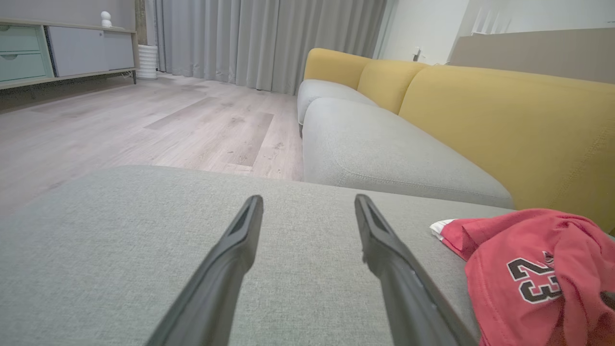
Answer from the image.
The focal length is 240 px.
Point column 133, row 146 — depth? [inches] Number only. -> 46.9
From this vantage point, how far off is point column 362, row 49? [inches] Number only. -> 128.9
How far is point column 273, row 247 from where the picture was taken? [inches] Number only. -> 9.7
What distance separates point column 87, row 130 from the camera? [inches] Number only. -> 49.1
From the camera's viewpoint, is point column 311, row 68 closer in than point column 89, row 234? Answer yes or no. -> no
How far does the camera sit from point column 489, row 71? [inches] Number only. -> 37.3
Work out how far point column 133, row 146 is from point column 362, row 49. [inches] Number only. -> 124.5
